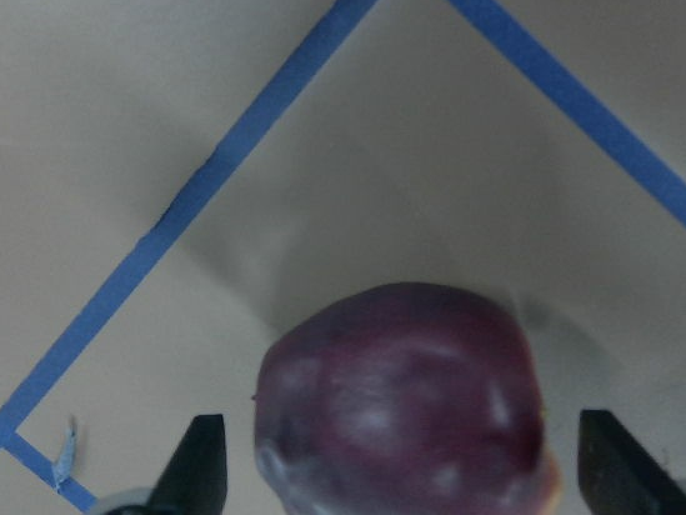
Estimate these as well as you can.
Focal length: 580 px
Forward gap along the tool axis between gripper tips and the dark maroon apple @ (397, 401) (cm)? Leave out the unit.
0.8
